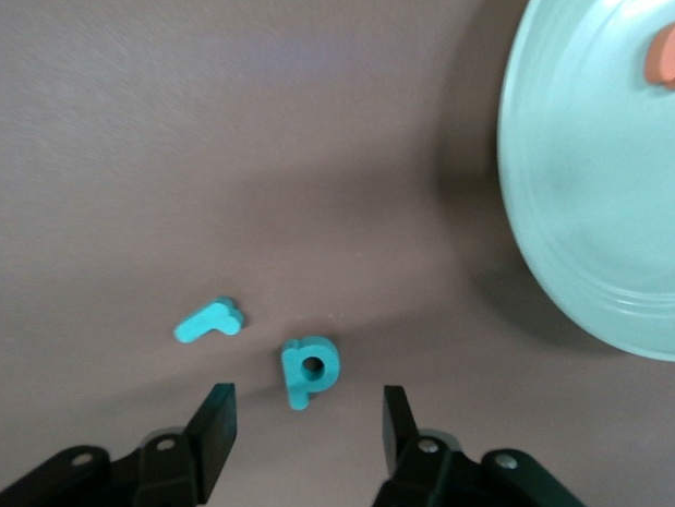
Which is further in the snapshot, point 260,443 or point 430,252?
point 260,443

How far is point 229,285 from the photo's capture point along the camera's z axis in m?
0.181

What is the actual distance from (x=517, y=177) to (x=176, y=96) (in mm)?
132

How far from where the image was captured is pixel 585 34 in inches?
6.23

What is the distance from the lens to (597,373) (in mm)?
206

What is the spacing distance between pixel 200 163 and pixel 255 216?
0.030 m

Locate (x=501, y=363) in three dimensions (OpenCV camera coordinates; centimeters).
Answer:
(7.8, 5.3, 20.1)

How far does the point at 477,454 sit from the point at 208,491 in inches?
5.70

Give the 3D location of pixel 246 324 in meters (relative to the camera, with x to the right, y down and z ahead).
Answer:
(-0.040, 0.031, 0.187)

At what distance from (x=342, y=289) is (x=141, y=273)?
0.281 feet

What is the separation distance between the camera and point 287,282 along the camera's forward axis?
183 millimetres

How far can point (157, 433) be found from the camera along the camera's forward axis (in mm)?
189

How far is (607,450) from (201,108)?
0.848 ft

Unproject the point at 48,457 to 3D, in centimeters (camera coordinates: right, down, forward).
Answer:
(-13.6, 9.6, 19.8)

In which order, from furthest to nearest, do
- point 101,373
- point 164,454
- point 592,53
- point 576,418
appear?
point 576,418 → point 101,373 → point 592,53 → point 164,454

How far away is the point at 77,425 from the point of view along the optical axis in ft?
0.638

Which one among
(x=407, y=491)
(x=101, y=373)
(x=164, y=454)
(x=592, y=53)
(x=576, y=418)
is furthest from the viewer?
(x=576, y=418)

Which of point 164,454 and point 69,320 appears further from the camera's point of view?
point 69,320

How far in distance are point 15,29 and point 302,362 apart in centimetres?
16.8

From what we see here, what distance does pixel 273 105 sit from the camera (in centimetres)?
16.3

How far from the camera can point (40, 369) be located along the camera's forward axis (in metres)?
0.186

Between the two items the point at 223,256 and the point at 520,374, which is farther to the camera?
the point at 520,374

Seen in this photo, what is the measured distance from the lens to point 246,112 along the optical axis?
0.163 m
